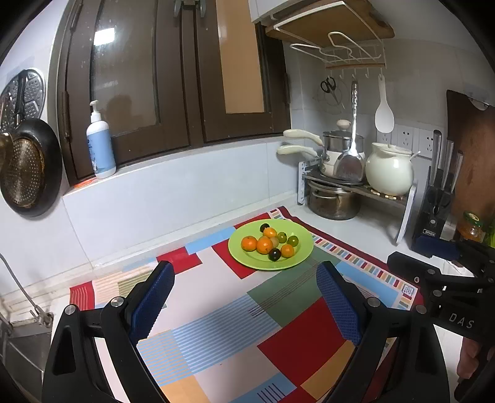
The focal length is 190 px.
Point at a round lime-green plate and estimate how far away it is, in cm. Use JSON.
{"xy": [253, 259], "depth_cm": 43.2}
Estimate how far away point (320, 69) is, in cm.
51.4
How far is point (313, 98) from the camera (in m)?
0.59
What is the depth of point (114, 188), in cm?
36.1
